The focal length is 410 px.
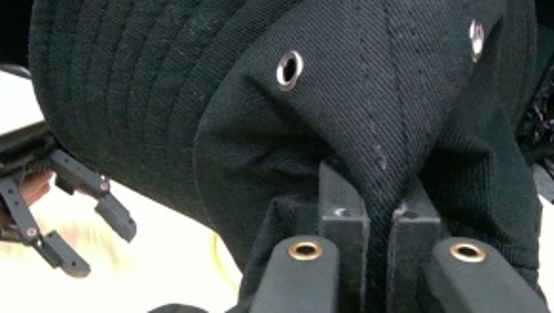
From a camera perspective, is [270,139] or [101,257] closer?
[270,139]

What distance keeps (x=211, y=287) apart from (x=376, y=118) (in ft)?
1.166

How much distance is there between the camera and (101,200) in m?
0.350

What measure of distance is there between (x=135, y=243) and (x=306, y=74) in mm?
399

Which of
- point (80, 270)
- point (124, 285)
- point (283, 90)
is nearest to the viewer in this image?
point (283, 90)

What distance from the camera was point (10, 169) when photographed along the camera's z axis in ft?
1.061

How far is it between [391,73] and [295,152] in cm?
3.2

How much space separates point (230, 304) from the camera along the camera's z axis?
38.6 cm

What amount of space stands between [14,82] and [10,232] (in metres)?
0.106

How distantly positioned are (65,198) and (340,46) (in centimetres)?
48.0

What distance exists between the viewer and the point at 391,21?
0.257ft

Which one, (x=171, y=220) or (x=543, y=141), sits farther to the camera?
(x=543, y=141)

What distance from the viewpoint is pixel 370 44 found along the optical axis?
7.9 cm

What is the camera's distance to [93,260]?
0.423m

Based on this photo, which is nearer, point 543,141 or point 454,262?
point 454,262

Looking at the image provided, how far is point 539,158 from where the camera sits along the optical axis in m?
1.566

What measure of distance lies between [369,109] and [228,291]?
1.153 ft

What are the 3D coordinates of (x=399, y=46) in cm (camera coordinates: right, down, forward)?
(2.4, -2.1, 7.8)

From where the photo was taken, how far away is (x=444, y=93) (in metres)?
0.079

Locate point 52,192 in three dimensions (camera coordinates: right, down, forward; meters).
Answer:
(-0.252, 0.041, 0.494)

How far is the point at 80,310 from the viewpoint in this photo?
38.1 cm

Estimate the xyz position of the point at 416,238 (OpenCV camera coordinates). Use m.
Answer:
(0.026, 0.015, 0.075)

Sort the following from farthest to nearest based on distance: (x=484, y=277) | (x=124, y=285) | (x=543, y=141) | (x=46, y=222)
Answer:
1. (x=543, y=141)
2. (x=46, y=222)
3. (x=124, y=285)
4. (x=484, y=277)
